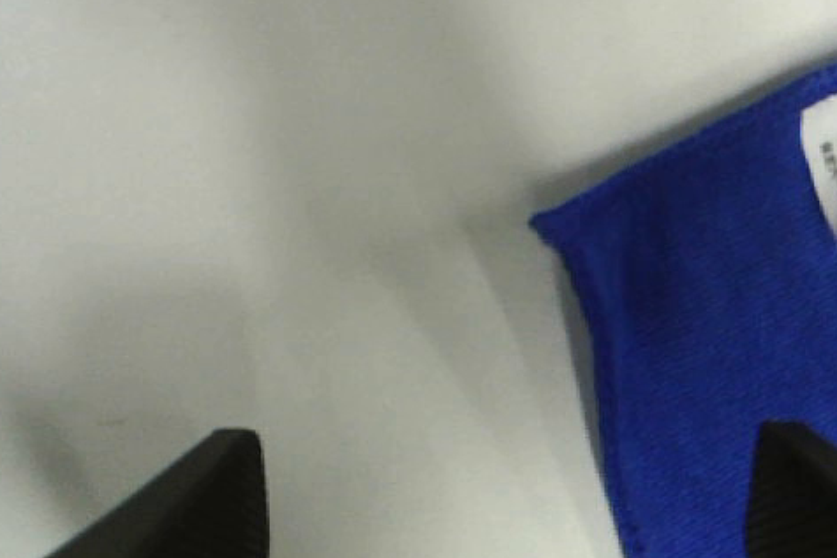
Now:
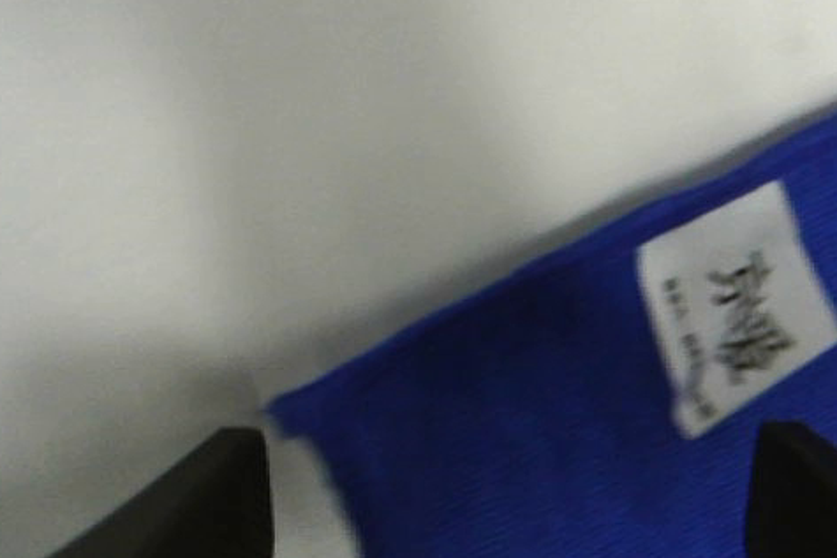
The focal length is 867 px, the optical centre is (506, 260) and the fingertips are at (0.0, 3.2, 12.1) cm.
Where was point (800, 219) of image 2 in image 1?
out of view
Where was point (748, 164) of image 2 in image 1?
out of view
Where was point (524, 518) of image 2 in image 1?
[708, 346]
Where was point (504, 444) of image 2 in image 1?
[694, 284]
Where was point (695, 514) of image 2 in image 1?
out of view
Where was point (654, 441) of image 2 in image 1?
[814, 284]
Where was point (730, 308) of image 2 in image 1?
out of view
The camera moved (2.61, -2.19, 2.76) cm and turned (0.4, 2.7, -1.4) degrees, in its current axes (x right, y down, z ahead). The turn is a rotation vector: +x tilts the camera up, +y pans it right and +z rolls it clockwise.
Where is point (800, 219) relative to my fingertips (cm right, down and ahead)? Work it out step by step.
Same point in image 1: out of view, so can't triangulate
Depth ≈ 14.2 cm
Right of the camera = (x − centre x) × depth ÷ focal length = (800 − 506) × 14.2 ÷ 867 = 4.8 cm
Down from the camera = (y − centre y) × depth ÷ focal length = (219 − 260) × 14.2 ÷ 867 = -0.7 cm
Offset = (right, down, depth) − fingertips = (4.8, -0.7, 14.2) − (0.0, 3.2, 12.1) = (4.8, -3.9, 2.1) cm
If I closed now, would that point be between the fingertips? no
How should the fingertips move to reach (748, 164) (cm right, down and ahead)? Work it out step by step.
Same point in image 1: out of view, so can't triangulate
Depth ≈ 13.8 cm
Right of the camera = (x − centre x) × depth ÷ focal length = (748 − 506) × 13.8 ÷ 867 = 3.9 cm
Down from the camera = (y − centre y) × depth ÷ focal length = (164 − 260) × 13.8 ÷ 867 = -1.5 cm
Offset = (right, down, depth) − fingertips = (3.9, -1.5, 13.8) − (0.0, 3.2, 12.1) = (3.9, -4.7, 1.7) cm
If I closed now, would that point be between the fingertips? no
